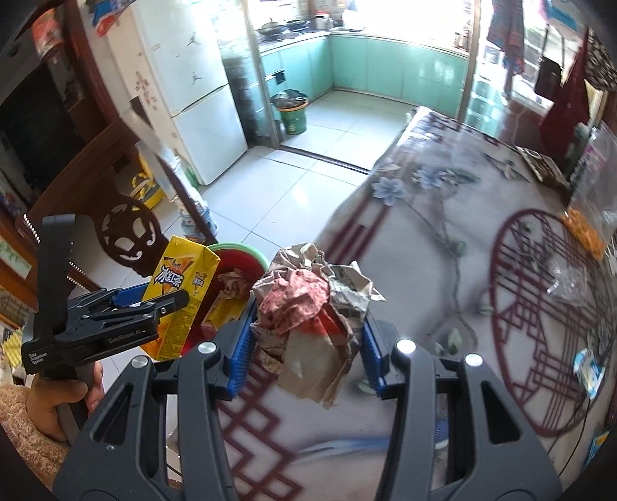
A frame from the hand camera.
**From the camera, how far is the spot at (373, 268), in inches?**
Somewhere near 12 in.

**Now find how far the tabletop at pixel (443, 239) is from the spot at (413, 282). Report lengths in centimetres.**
Roughly 9 cm in a straight line.

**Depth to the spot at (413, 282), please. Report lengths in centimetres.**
Somewhere near 27 cm.

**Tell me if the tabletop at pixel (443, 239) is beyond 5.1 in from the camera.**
yep

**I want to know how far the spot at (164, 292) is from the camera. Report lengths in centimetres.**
It's roughly 21 cm from the lens.

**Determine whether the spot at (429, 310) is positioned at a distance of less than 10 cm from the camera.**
nope

